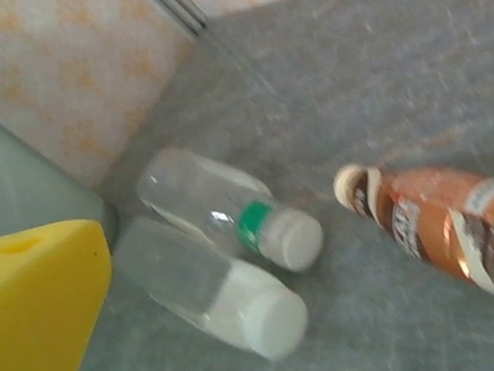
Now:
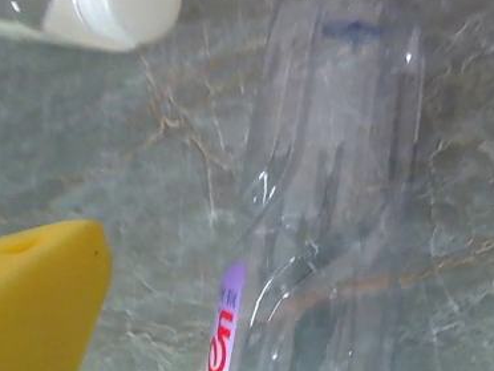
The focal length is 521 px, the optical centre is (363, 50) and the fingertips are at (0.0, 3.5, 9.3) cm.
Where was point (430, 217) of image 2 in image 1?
out of view
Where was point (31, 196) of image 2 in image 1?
out of view
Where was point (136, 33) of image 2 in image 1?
[270, 353]
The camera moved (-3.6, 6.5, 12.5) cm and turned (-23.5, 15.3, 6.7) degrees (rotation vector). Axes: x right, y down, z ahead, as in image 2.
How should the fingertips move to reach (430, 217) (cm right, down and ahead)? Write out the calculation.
In image 1: out of view, so can't triangulate
Estimated depth ≈ 18.3 cm
Right of the camera = (x − centre x) × depth / focal length = (430 − 363) × 18.3 / 521 = 2.4 cm
Down from the camera = (y − centre y) × depth / focal length = (217 − 50) × 18.3 / 521 = 5.9 cm
From the fingertips = (right, down, depth) − fingertips = (2.4, 5.9, 18.3) − (0.0, 3.5, 9.3) = (2.4, 2.4, 9.0) cm
Between the fingers? no
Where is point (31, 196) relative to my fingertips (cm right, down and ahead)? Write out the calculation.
In image 1: out of view, so can't triangulate
Estimated depth ≈ 26.7 cm
Right of the camera ≈ -17.3 cm
Down from the camera ≈ 7.6 cm
From the fingertips = (right, down, depth) − fingertips = (-17.3, 7.6, 26.7) − (0.0, 3.5, 9.3) = (-17.3, 4.1, 17.4) cm
Between the fingers? no
